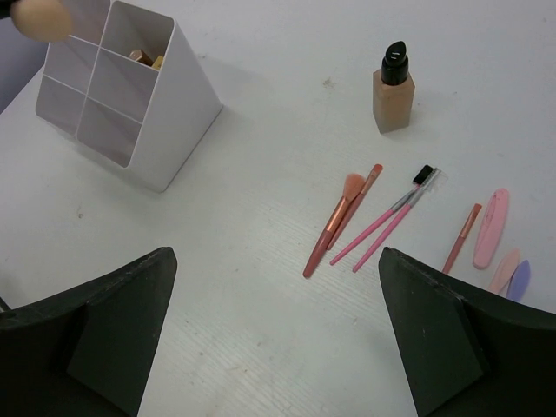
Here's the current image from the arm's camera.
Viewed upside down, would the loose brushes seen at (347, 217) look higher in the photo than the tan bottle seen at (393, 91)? yes
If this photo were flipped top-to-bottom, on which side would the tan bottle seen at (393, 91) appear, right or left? right
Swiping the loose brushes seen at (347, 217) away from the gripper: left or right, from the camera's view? right
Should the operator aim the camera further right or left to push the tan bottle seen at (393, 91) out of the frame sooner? left
